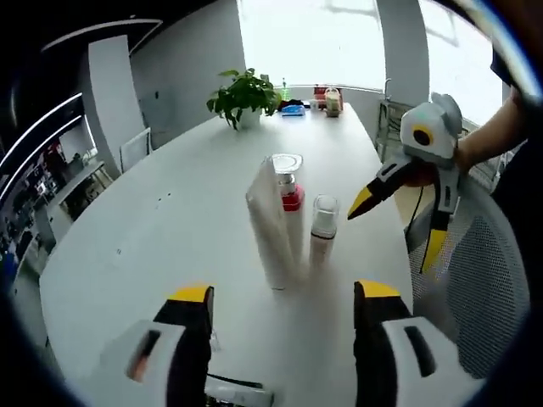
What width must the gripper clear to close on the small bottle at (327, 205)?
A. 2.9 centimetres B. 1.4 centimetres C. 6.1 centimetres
A
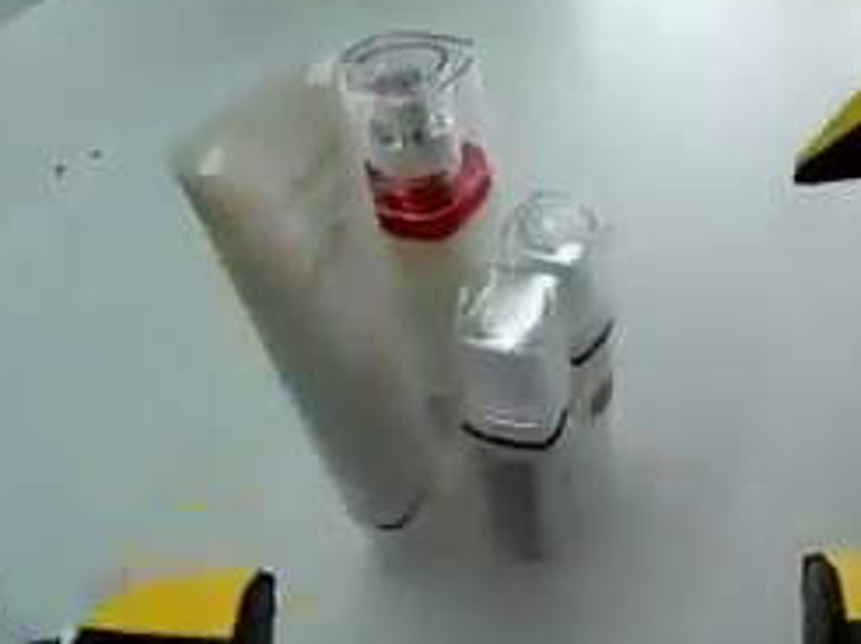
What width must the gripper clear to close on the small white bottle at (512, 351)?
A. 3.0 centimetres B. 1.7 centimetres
A
